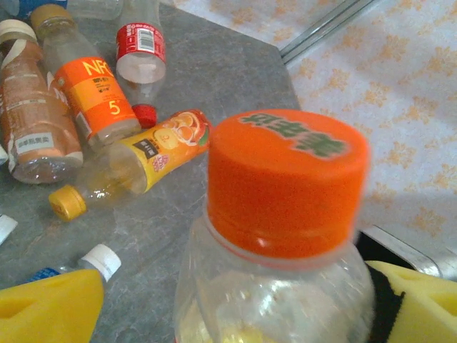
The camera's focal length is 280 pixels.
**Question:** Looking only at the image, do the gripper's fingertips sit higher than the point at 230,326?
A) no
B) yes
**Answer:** B

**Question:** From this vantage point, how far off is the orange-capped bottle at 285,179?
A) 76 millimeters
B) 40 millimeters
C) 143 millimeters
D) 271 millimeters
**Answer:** A

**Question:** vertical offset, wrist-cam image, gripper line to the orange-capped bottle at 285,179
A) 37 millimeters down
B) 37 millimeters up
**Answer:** B

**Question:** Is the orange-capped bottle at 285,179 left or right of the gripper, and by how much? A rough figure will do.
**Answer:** 15 millimeters right

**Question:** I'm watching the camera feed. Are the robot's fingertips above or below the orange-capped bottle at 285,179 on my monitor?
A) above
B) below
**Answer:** B

